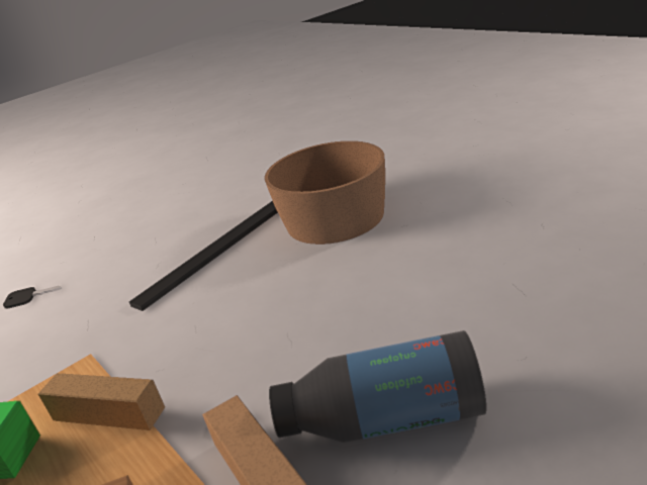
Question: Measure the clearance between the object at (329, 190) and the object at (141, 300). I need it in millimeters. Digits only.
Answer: 19

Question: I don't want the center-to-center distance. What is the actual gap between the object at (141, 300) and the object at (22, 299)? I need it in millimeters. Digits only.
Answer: 99

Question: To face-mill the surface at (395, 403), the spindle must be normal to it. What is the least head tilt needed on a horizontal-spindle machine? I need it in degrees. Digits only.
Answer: 23

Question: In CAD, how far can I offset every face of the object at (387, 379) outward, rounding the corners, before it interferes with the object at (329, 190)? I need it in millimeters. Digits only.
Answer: 192

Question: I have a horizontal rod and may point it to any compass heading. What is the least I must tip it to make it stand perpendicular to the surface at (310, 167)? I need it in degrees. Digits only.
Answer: 8

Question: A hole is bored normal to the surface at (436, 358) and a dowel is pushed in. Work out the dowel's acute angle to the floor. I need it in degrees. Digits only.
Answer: 71

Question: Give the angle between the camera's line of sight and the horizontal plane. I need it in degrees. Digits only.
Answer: 29

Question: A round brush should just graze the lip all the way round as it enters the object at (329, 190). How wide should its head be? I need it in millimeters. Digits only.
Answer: 108

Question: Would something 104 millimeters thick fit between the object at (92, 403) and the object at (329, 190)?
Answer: yes

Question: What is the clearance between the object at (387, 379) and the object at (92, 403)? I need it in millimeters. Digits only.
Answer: 86

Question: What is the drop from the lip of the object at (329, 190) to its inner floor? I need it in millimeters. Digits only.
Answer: 52

